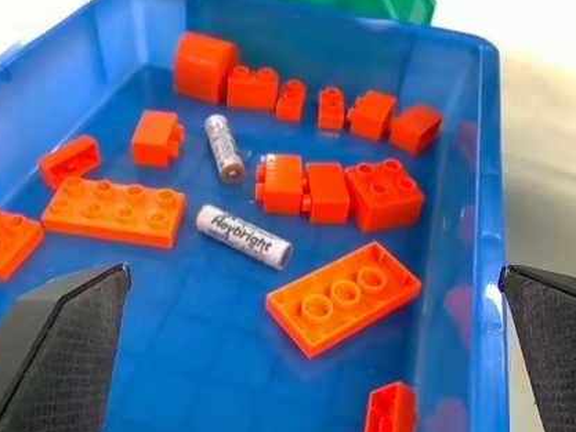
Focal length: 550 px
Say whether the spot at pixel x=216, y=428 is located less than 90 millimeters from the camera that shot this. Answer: nope
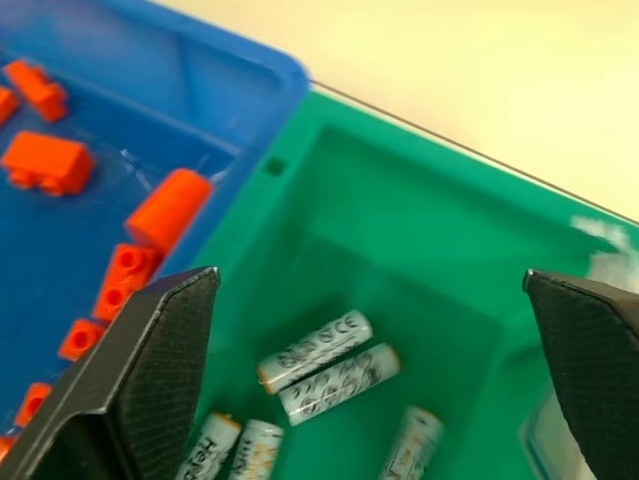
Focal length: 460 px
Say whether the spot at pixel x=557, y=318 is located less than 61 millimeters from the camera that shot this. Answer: nope
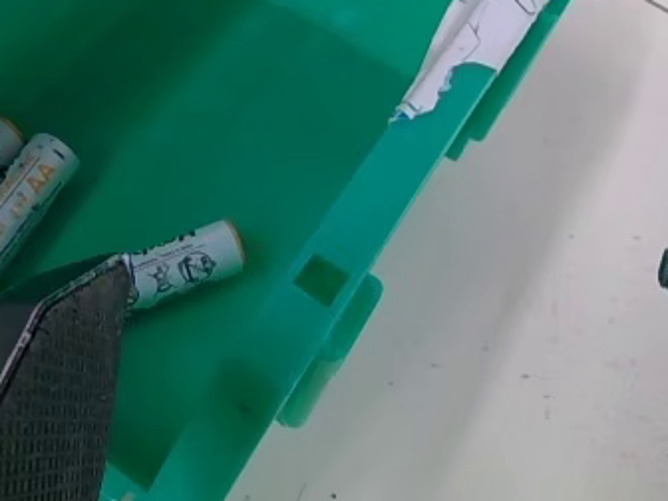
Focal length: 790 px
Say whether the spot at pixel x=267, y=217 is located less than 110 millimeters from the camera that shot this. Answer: nope
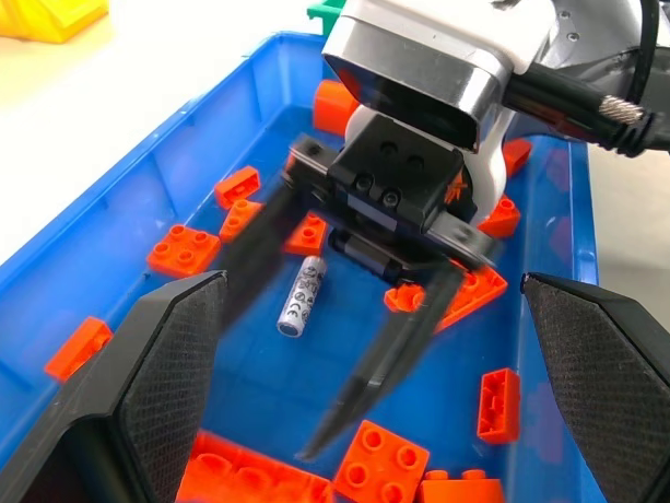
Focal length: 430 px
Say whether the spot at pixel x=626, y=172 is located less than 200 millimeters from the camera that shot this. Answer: nope
